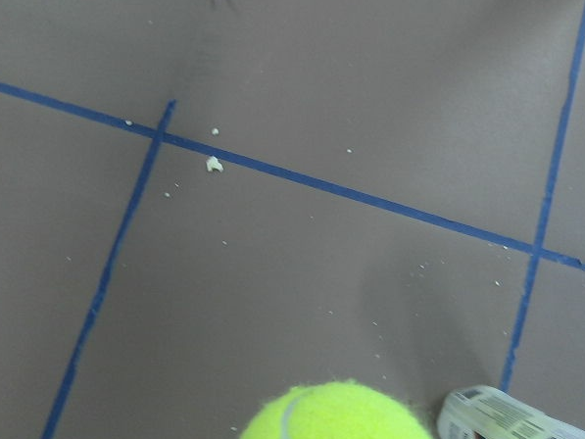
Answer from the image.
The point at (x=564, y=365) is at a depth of 446 millimeters.
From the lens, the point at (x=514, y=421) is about 323 millimeters away.
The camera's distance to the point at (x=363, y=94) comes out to 471 millimeters.
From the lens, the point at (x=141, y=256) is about 439 millimeters away.
